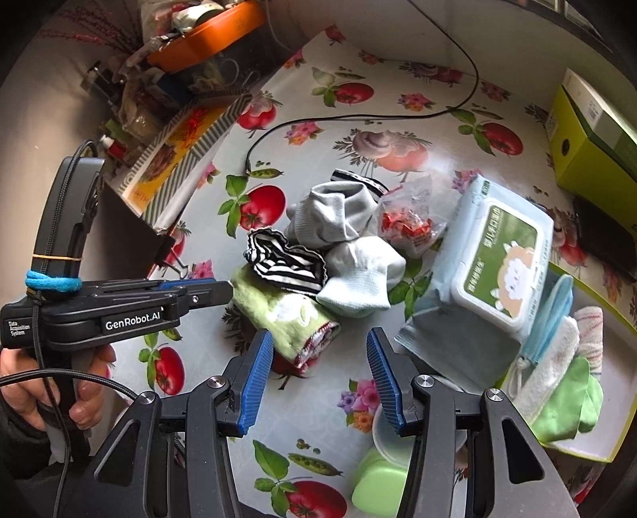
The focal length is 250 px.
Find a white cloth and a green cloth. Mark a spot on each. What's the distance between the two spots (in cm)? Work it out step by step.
White cloth: pixel (363, 267), depth ≈ 20.0 cm
Green cloth: pixel (301, 326), depth ≈ 20.0 cm
Offset in the image plane ≈ 7.1 cm
Depth offset = 20.0 - 20.0 = 0.0 cm
Total distance = sqrt(offset in the image plane^2 + depth offset^2) = sqrt(7.1^2 + 0.0^2) = 7.1 cm
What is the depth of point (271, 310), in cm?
21.4
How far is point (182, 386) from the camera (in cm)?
25.3
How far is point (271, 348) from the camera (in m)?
0.114
